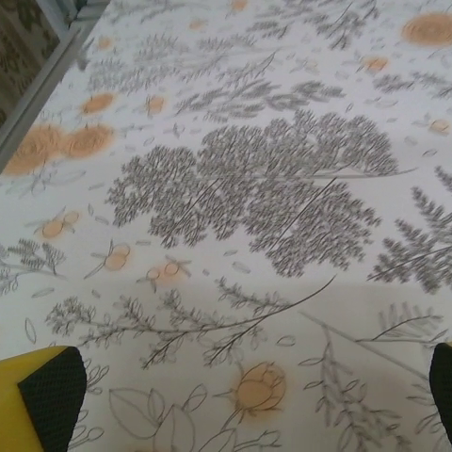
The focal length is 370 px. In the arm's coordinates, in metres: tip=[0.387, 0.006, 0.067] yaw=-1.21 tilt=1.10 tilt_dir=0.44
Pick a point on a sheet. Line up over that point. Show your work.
Sheet: at (263, 200)
Where the gripper would land: (276, 402)
Error right in the image ≈ -0.002 m
Error up in the image ≈ 0.095 m
Image right, in the arm's axes = (cos(yaw), sin(yaw)) = (cos(-1.21), sin(-1.21)) = (0.353, -0.936)
Image up, in the arm's axes = (-sin(yaw), cos(yaw)) = (0.936, 0.353)
Move = error right · image right + error up · image up = -0.002 · (0.353, -0.936) + 0.095 · (0.936, 0.353) = (0.088, 0.035) m
New position = tip + move = (0.387, 0.006) + (0.088, 0.035) = (0.475, 0.041) m
Length of the move = √(0.088² + 0.035²) = 0.095 m
Already lined up (within 0.02 m)? 0.095 ≥ 0.02, so no
